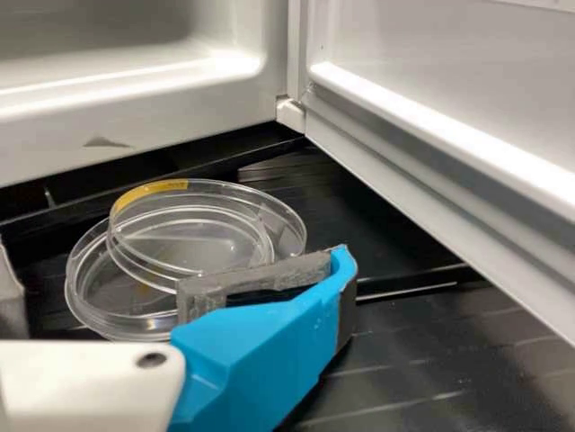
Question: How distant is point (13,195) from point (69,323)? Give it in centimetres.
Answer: Around 8 cm.

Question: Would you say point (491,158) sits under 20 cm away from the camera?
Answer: yep

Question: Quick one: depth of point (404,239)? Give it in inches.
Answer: The camera is 9 in from point (404,239).

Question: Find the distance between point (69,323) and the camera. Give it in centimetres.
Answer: Point (69,323) sits about 18 cm away.

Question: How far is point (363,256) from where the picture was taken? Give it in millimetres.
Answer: Depth: 220 mm.

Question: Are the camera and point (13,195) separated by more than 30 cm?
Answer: nope

